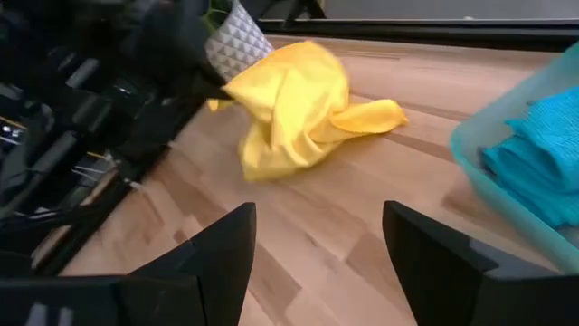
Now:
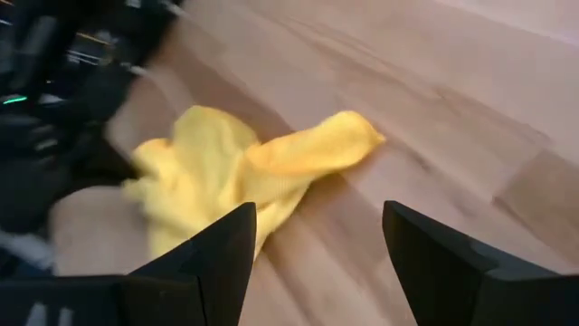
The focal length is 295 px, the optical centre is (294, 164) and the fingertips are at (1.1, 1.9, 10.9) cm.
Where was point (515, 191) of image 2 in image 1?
[354, 254]
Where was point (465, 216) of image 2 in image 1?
[332, 271]
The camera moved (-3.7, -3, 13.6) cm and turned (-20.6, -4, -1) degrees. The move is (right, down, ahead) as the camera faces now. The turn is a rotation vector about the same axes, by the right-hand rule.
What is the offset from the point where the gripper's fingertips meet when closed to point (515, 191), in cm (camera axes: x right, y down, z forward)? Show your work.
Same point in image 1: (354, 254)
Lens distortion: small
Without the rotation = (354, 254) rotated by (20.6, 4, 1) degrees = (372, 147)
Parallax in x = 372 - 515 = -143 px
Pixels from centre = 372 - 294 = 78 px
Depth = (focal length * move right - pixels from centre * move ahead) / parallax = (295 * (-3.7) - 78 * 13.6) / (-143) = (-1091.5 - 1060.8) / (-143) = -2152.3 / (-143) = 15.1 cm
Right of the camera ≈ 11.5 cm
Down from the camera ≈ 1.4 cm
From the fingertips = (right, down, depth) - fingertips = (11.5, 1.4, 15.1) - (1.1, 1.9, 10.9) = (10.4, -0.5, 4.2) cm
Between the fingers? no
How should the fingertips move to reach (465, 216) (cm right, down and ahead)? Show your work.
Same point in image 1: (332, 271)
Lens distortion: small
Without the rotation = (332, 271) rotated by (20.6, 4, 1) degrees = (350, 162)
Parallax in x = 350 - 465 = -115 px
Pixels from centre = 350 - 294 = 56 px
Depth = (focal length * move right - pixels from centre * move ahead) / parallax = (295 * (-3.7) - 56 * 13.6) / (-115) = (-1091.5 - 761.6) / (-115) = -1853.1 / (-115) = 16.1 cm
Right of the camera ≈ 9.5 cm
Down from the camera ≈ 2.9 cm
From the fingertips = (right, down, depth) - fingertips = (9.5, 2.9, 16.1) - (1.1, 1.9, 10.9) = (8.4, 1.0, 5.2) cm
Between the fingers? no
